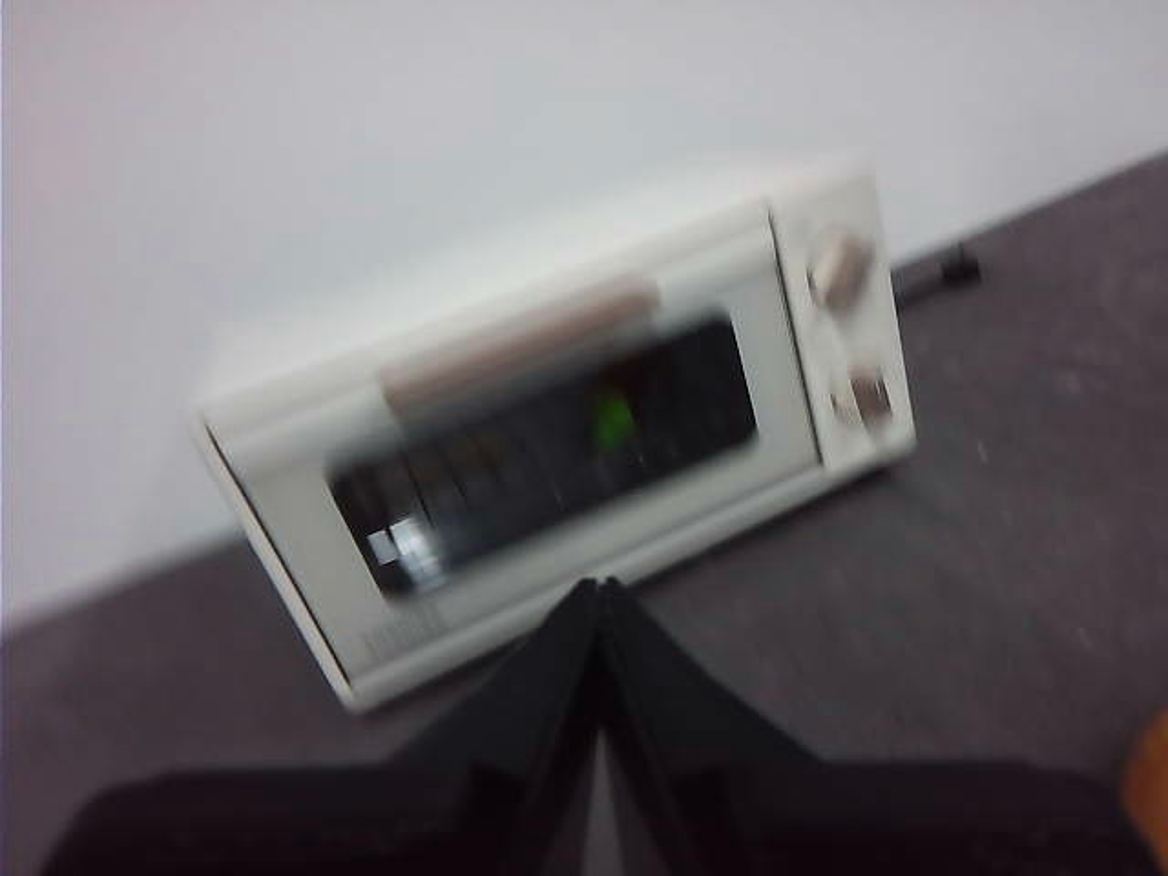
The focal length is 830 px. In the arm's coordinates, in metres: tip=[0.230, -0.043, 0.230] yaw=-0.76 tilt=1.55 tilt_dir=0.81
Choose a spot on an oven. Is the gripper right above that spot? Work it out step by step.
Oven: pixel (568, 411)
Going straight down, the gripper lands: below the picture
Offset right in the picture ≈ -0.035 m
Offset up in the picture ≈ 0.295 m
Picture right, in the arm's axes = (cos(yaw), sin(yaw)) = (cos(-0.76), sin(-0.76)) = (0.725, -0.689)
Picture up, in the arm's axes = (-sin(yaw), cos(yaw)) = (0.689, 0.725)
Move = offset right × picture right + offset up × picture up = -0.035 × (0.725, -0.689) + 0.295 × (0.689, 0.725) = (0.178, 0.238) m
New position = tip + move = (0.230, -0.043) + (0.178, 0.238) = (0.408, 0.195) m
Length of the move = √(0.178² + 0.238²) = 0.297 m
Lined up (within 0.02 m)? 0.297 ≥ 0.02, so no
